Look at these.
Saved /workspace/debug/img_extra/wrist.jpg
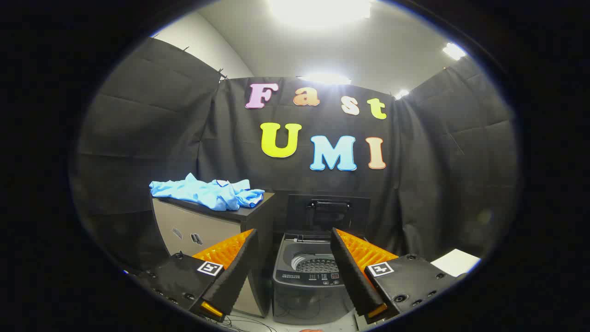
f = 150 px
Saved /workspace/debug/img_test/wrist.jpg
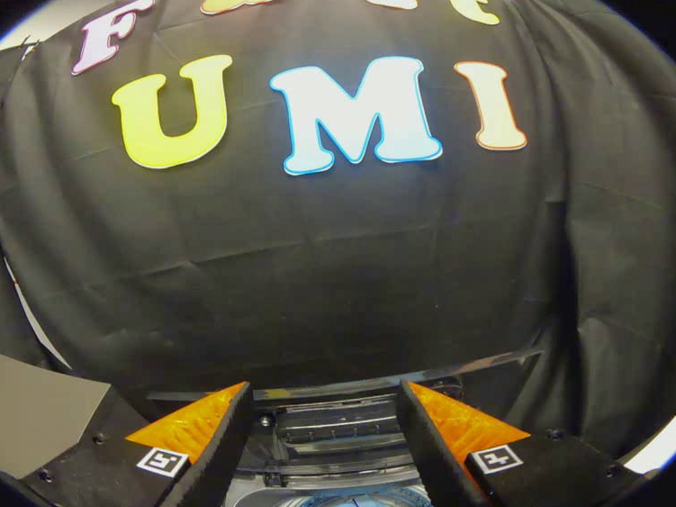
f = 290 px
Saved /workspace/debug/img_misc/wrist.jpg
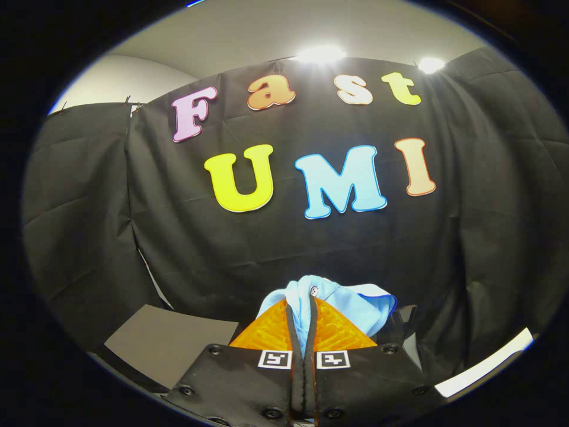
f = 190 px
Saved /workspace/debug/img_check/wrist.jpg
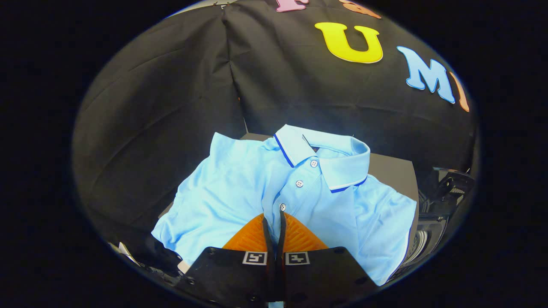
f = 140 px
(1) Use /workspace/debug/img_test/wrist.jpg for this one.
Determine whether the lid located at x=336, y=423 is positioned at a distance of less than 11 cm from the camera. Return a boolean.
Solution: False
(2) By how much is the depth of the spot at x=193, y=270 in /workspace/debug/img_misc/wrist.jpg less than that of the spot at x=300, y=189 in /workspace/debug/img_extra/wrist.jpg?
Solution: 25.0 cm.
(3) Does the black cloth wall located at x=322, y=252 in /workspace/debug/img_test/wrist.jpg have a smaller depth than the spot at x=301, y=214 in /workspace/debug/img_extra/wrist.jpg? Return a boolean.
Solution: False
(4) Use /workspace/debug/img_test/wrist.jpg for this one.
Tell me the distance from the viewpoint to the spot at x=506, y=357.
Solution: 21.2 cm.
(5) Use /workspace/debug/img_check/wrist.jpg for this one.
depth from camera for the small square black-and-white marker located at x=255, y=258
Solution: 5.9 cm.
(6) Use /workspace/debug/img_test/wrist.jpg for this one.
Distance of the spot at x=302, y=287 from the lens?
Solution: 72.4 cm.
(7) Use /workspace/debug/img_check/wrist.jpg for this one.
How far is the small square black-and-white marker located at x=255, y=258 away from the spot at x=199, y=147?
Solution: 67.9 cm.
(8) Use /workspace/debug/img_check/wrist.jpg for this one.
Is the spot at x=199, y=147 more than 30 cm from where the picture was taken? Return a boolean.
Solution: True
